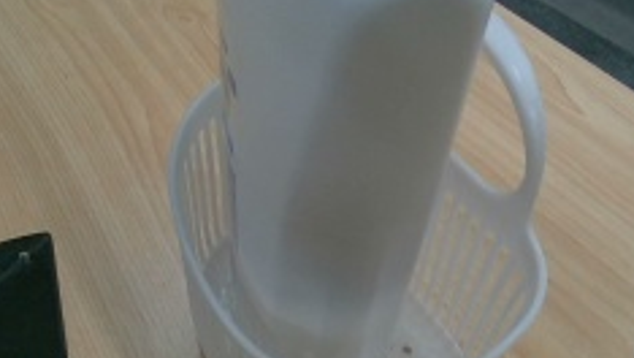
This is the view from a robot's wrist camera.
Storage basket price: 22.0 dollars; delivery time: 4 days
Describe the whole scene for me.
A white plastic basket with slotted sides and a looped handle sits on a light wood-grain surface, holding a tall whitish container. Part of a dark object shows at the lower left, and a dark grey area is visible in the upper right corner.
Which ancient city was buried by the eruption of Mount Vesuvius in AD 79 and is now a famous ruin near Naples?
Pompeii
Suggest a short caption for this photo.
White container in a plastic basket
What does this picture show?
A tall, plain white container stands inside a white slotted plastic basket on a wooden surface.
Give me the direct distance from the bottle at (348, 123) to the spot at (459, 275). Measure in mm.
128 mm
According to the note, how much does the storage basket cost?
The storage basket costs 22.0 dollars.
Is the bottle at (348, 123) less than 70 mm away from where the picture was taken? True or false?
False
